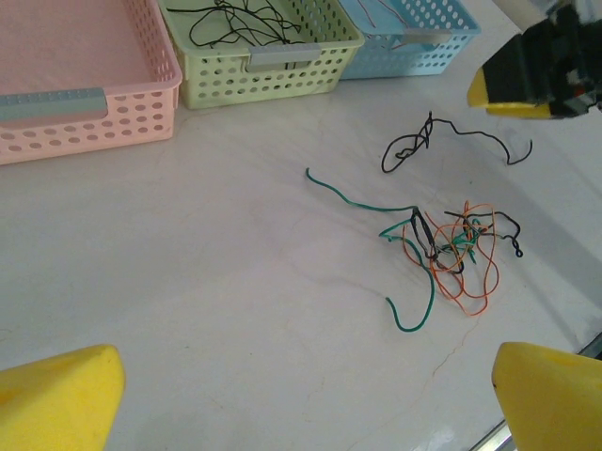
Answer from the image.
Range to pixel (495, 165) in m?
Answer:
0.502 m
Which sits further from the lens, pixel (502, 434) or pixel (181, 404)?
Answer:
pixel (502, 434)
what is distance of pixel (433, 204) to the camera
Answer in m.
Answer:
0.438 m
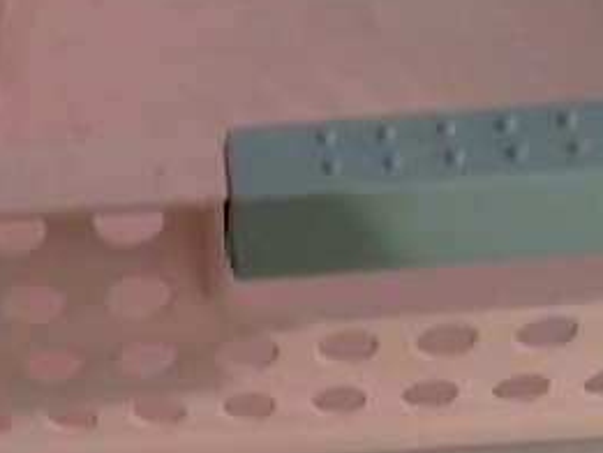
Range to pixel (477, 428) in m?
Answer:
0.159 m
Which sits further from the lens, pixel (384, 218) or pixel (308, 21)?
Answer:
pixel (308, 21)
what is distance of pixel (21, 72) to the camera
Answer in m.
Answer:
0.241 m
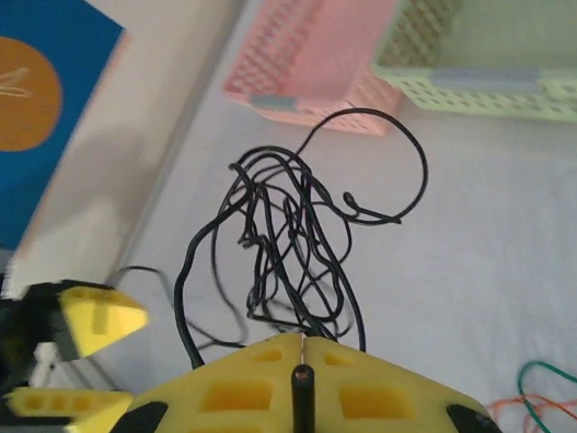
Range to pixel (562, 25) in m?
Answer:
0.351 m
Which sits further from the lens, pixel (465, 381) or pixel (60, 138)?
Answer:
pixel (60, 138)
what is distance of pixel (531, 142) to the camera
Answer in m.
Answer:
0.341 m
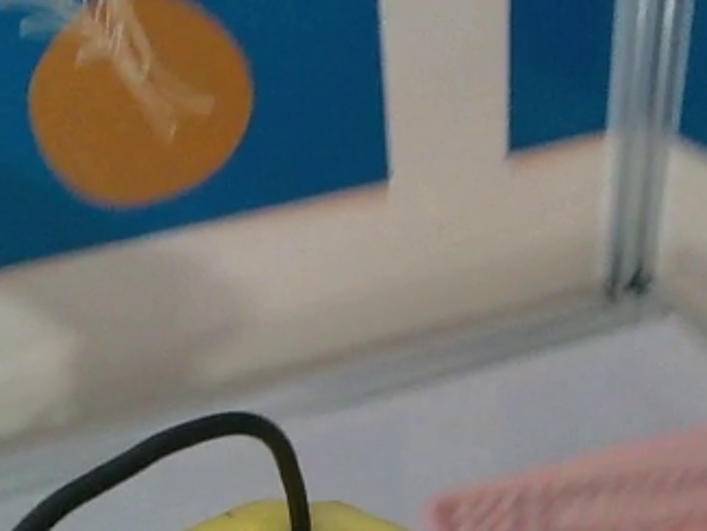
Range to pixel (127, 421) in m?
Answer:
0.708 m
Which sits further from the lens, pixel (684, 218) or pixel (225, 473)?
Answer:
pixel (684, 218)
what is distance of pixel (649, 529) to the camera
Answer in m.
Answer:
0.532 m
